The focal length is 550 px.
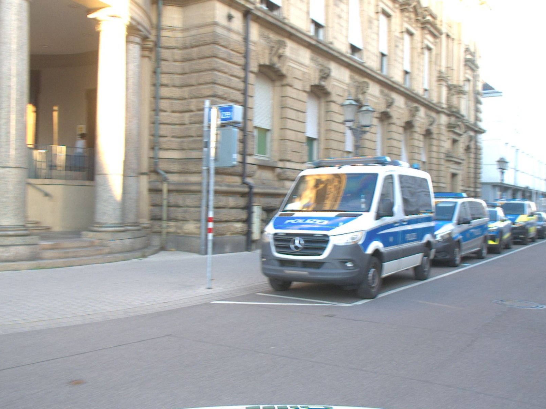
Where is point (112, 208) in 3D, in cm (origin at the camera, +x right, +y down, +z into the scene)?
(-403, 10, 1376)

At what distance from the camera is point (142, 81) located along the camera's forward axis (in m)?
16.2

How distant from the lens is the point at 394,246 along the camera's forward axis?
10.1m

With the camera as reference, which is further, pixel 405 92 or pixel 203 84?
pixel 405 92

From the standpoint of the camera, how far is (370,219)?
367 inches

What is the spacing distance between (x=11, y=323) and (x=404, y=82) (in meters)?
28.1

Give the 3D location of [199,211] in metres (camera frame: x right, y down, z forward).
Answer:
(-2.15, 0.19, 16.13)

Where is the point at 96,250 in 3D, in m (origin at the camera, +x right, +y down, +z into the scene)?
(-4.17, 1.05, 12.96)

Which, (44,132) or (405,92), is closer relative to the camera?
(44,132)

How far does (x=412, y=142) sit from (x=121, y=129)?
21395 mm

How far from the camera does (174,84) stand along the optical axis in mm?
16616

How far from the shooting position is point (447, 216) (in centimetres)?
1599

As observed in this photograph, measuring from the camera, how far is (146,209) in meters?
16.2

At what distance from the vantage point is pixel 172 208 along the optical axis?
16.6 meters

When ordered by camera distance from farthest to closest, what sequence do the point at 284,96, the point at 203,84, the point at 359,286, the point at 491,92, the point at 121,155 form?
the point at 491,92 → the point at 284,96 → the point at 203,84 → the point at 121,155 → the point at 359,286

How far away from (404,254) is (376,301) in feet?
6.17

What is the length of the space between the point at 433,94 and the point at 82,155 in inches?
922

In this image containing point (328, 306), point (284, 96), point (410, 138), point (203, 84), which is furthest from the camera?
point (410, 138)

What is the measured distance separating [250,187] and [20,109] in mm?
7591

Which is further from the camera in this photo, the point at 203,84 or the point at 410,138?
the point at 410,138

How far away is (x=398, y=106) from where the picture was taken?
29233mm

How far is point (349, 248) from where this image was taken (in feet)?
28.9

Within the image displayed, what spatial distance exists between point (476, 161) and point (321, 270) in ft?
126
